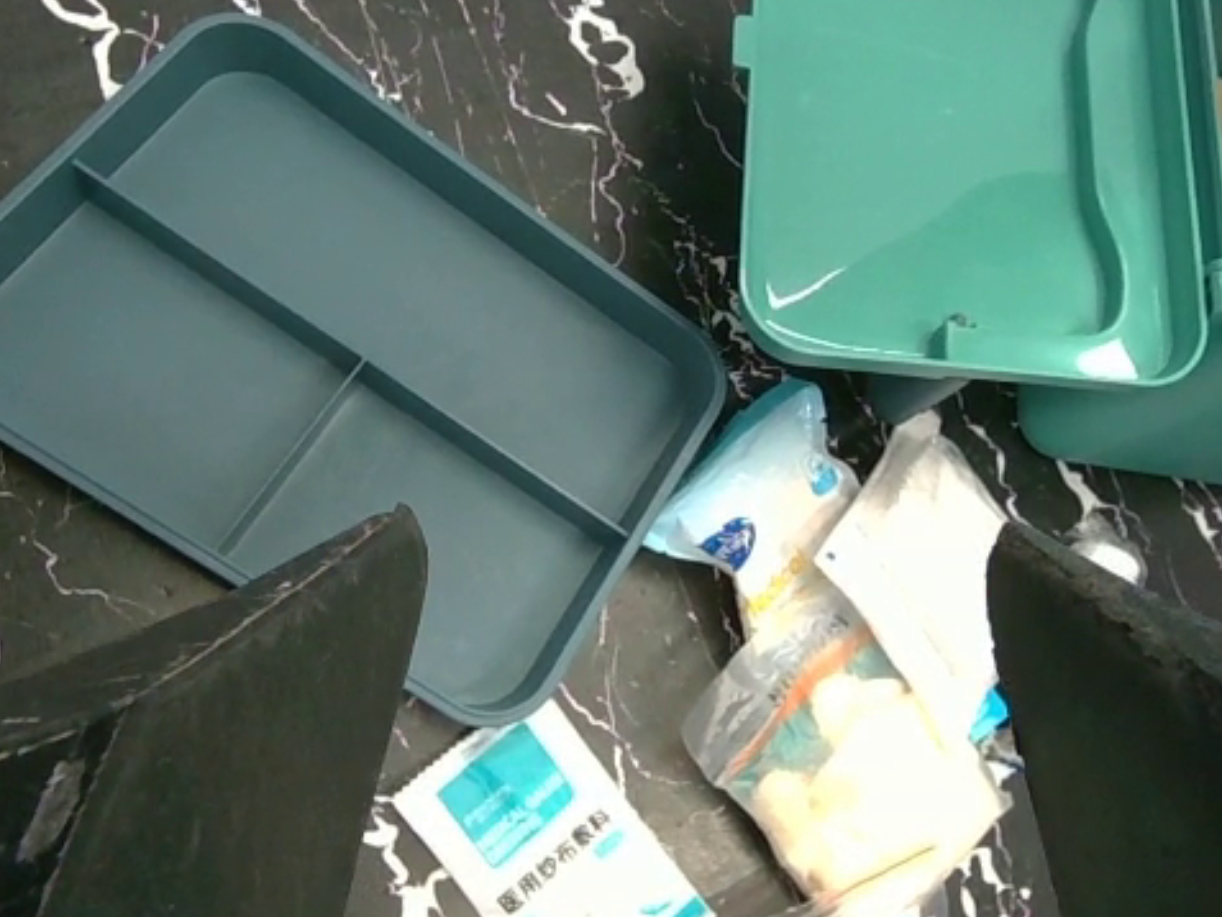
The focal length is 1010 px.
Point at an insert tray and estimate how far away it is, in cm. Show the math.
Pixel: (295, 349)
Endpoints: (36, 170), (642, 544)
Size in pixels = sqrt((642 - 36)**2 + (544 - 170)**2) = 712 px
Real size ~ 21.4 cm
Distance from the camera = focal length * real size / size in pixels = 1010 * 21.4 / 712 = 30.4 cm
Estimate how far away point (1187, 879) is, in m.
0.086
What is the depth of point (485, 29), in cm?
39.1
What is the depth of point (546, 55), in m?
0.398
